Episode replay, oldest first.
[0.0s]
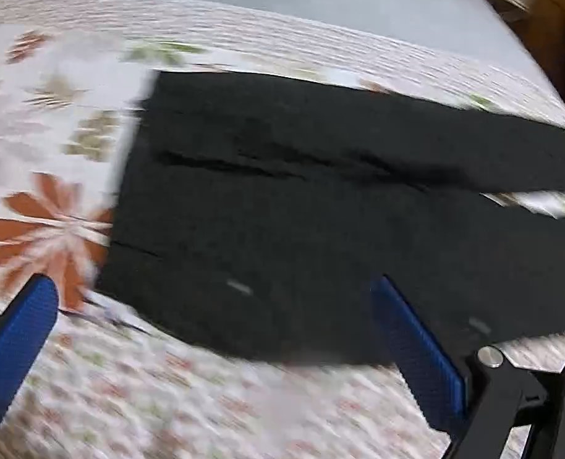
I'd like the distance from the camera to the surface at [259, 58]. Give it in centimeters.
59.5 cm.
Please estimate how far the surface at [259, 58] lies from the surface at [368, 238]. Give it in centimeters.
37.2 cm.
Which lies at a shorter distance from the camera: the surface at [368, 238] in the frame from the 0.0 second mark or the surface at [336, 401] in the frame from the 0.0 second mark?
The surface at [336, 401] in the frame from the 0.0 second mark.
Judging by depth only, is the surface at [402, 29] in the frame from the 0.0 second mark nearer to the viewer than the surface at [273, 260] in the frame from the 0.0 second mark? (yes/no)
No.
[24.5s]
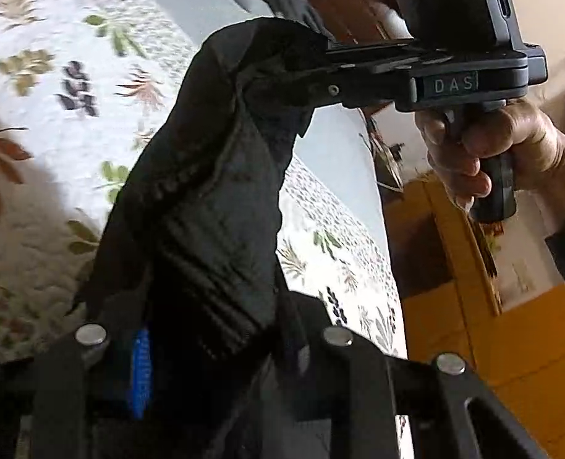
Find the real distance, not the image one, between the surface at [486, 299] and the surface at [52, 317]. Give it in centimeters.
202.1 cm.
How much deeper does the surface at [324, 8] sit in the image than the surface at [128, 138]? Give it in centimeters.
117.6 cm.
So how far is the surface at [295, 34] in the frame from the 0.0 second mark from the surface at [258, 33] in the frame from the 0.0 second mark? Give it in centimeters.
7.9 cm.
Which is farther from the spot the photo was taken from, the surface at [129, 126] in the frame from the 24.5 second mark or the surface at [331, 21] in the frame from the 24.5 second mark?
The surface at [331, 21] in the frame from the 24.5 second mark.
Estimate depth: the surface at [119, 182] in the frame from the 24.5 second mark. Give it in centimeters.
41.9 cm.
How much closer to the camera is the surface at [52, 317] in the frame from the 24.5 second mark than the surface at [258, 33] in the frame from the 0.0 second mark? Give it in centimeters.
37.1 cm.
